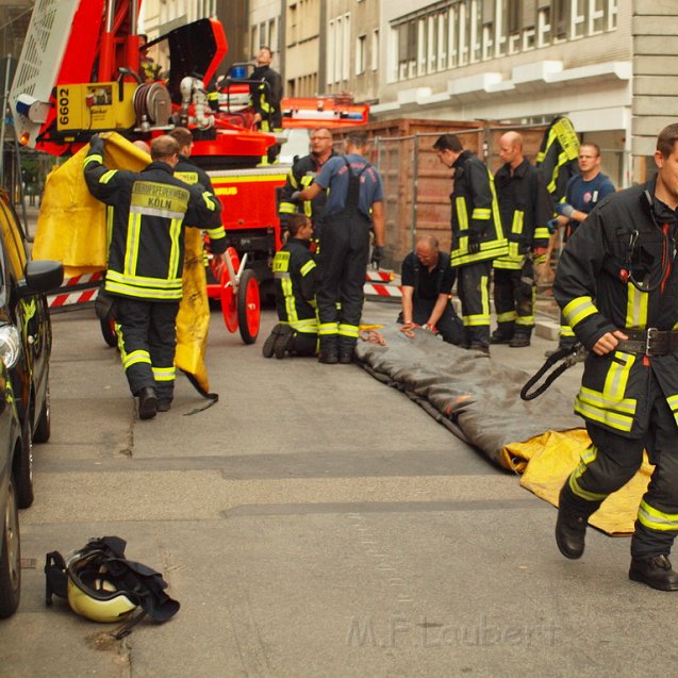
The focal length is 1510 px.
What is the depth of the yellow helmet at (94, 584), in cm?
539.8
